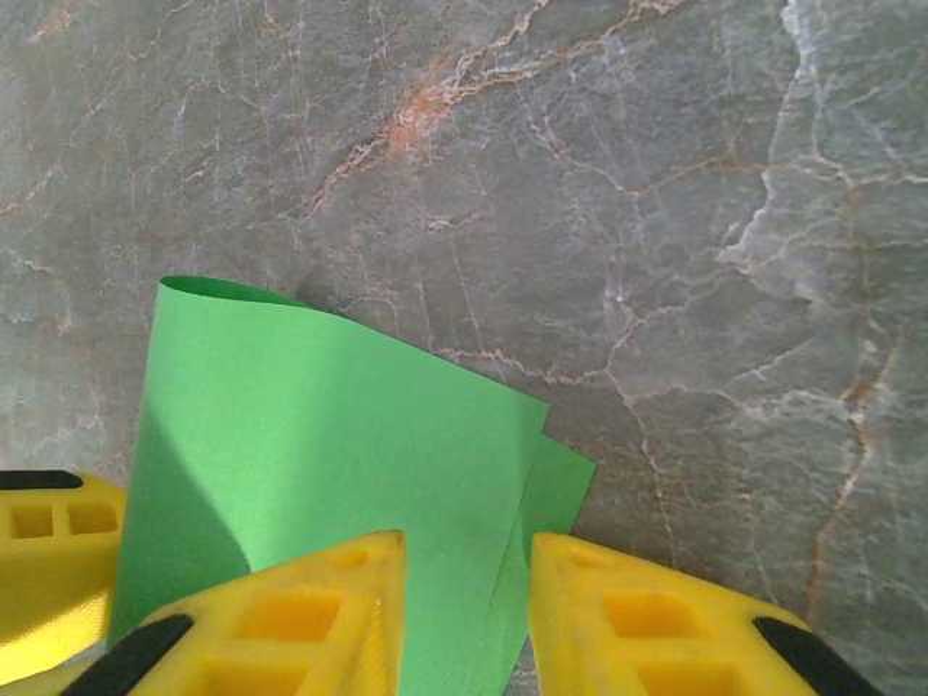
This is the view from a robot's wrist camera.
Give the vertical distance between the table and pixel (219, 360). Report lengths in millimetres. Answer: About 15 millimetres
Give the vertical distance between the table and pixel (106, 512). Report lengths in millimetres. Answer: About 18 millimetres
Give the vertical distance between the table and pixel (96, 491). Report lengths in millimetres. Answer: About 19 millimetres
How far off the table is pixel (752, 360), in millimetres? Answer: About 0 millimetres
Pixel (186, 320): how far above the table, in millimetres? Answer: About 20 millimetres
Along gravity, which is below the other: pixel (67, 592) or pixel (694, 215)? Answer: Pixel (694, 215)
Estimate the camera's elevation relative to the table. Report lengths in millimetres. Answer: About 84 millimetres
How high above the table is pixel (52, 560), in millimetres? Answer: About 33 millimetres
